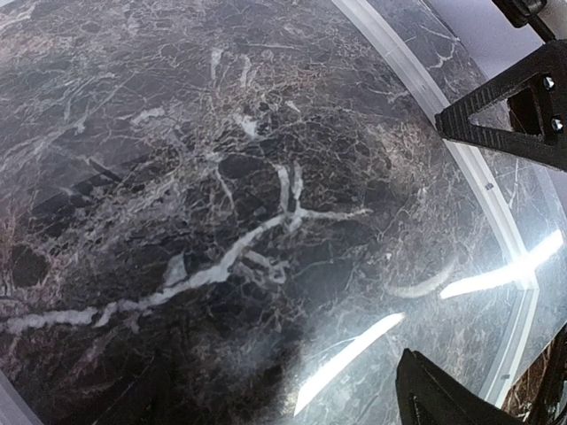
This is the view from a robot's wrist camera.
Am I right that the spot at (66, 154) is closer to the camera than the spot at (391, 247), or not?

Yes

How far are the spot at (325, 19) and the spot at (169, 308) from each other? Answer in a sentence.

As the crow flies, the spot at (325, 19) to the spot at (169, 308) is 21.6 centimetres.

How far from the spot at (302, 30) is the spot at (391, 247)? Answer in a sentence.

The spot at (302, 30) lies at a distance from the spot at (391, 247) of about 15.0 centimetres.

